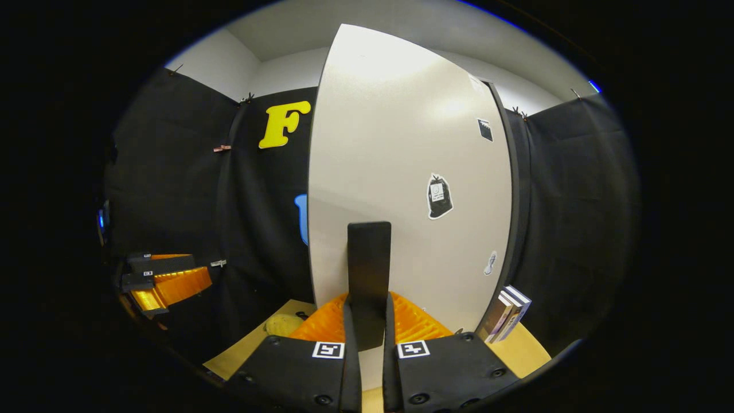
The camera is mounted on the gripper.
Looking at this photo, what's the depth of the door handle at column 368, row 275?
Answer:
About 117 mm from the camera.
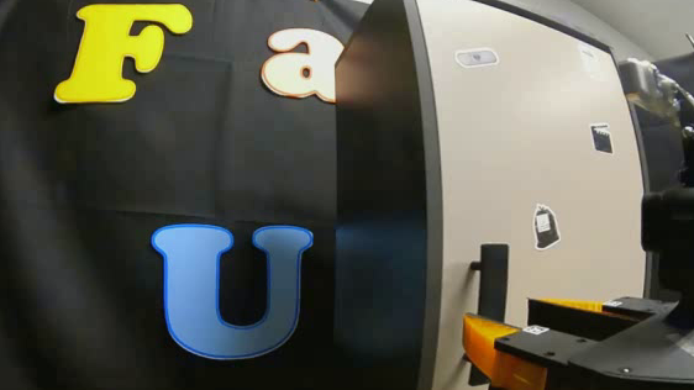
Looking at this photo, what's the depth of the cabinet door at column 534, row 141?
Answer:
About 411 mm from the camera.
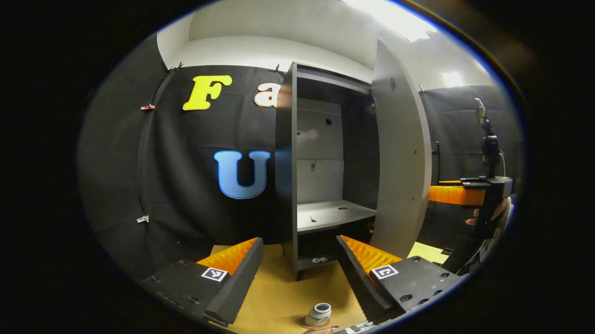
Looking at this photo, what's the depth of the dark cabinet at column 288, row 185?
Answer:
About 451 mm from the camera.
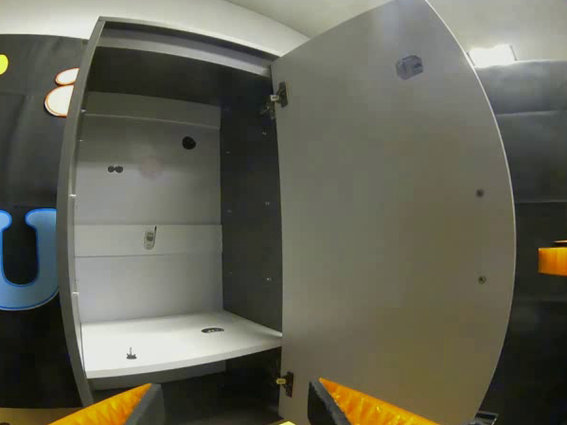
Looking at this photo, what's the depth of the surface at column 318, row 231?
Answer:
About 463 mm from the camera.
